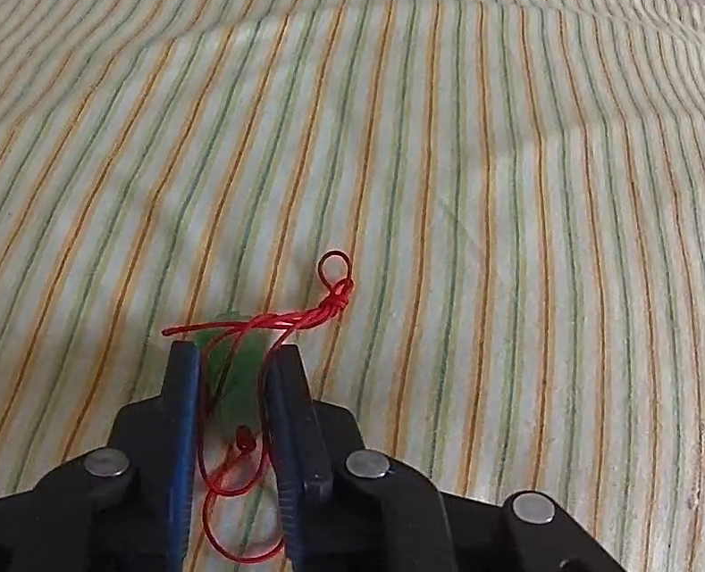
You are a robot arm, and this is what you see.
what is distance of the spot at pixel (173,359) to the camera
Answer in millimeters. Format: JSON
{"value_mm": 109}
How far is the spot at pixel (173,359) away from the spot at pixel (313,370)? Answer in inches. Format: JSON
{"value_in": 1.3}
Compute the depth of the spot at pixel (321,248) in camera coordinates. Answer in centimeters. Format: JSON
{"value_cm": 14.5}
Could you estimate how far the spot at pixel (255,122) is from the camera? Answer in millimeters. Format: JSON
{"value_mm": 162}
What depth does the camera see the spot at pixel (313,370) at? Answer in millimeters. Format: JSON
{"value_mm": 129}
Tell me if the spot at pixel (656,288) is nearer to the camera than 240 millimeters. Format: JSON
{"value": true}
